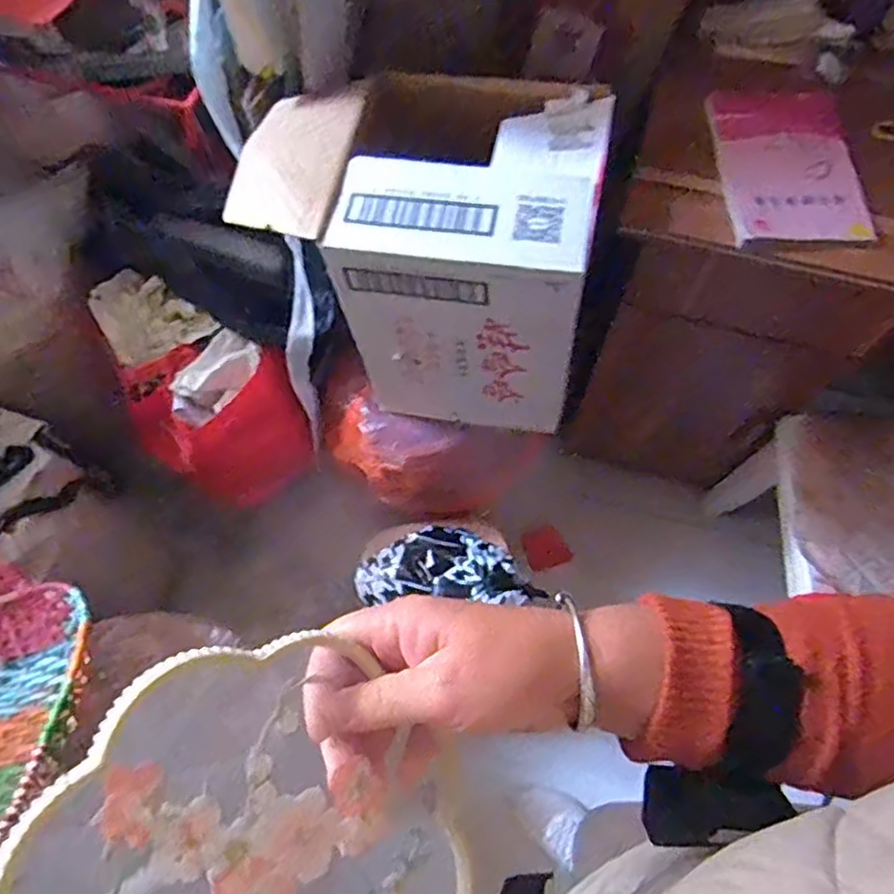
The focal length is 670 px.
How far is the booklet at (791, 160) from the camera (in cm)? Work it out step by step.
Opposite edges: (708, 97), (876, 240)
Physical size ≈ 23.2 cm
Size in pixels = √((876 - 708)² + (240 - 97)²) = 221 px
Depth = focal length · physical size / size in pixels = 670 · 23.2 / 221 = 70.3 cm
